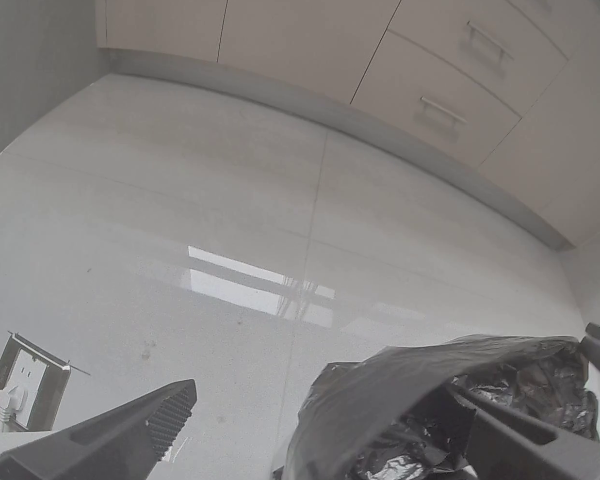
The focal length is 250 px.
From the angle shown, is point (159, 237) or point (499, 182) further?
point (499, 182)

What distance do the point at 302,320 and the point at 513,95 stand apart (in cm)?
78.0

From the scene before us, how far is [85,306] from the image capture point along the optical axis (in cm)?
27.8

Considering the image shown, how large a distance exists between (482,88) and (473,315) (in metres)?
0.580

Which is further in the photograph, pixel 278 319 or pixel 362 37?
pixel 362 37

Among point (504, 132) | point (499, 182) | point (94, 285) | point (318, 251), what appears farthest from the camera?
point (499, 182)

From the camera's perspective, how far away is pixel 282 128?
0.677m

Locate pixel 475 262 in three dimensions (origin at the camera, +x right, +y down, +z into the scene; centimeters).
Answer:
(47.9, 5.3, 59.4)

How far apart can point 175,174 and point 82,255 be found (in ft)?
0.762

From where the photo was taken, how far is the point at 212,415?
25.4 cm

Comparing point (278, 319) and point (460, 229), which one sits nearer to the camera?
point (278, 319)

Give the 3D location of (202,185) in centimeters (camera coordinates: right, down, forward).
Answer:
(-19.1, -10.8, 47.1)

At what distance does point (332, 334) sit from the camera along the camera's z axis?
36.7cm

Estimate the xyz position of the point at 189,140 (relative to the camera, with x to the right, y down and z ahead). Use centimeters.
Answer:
(-25.7, -23.5, 54.2)

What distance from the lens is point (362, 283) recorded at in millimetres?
441

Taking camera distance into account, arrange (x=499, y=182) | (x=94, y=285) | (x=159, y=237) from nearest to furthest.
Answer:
1. (x=94, y=285)
2. (x=159, y=237)
3. (x=499, y=182)

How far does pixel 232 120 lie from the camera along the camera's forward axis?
63.4 cm

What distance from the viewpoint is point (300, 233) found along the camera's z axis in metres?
0.469

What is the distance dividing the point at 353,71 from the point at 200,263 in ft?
1.924

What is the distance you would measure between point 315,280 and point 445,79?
60.4 centimetres

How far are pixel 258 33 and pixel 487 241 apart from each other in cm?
88.4

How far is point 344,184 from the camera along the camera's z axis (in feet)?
1.968

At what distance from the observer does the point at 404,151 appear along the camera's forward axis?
0.768 m
